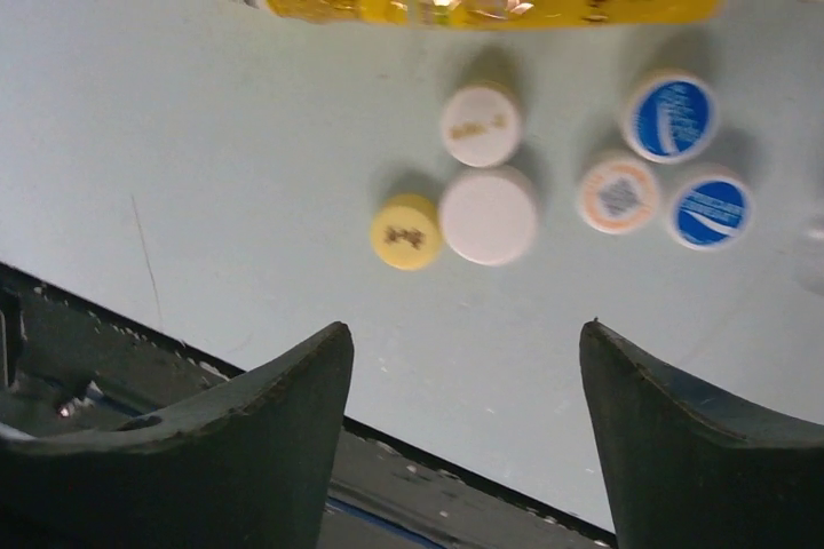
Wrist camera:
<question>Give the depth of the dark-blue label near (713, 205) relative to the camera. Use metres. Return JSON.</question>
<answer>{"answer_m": 0.17}</answer>
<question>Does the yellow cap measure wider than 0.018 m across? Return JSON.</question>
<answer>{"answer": true}</answer>
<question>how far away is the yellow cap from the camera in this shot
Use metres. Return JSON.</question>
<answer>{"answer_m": 0.20}</answer>
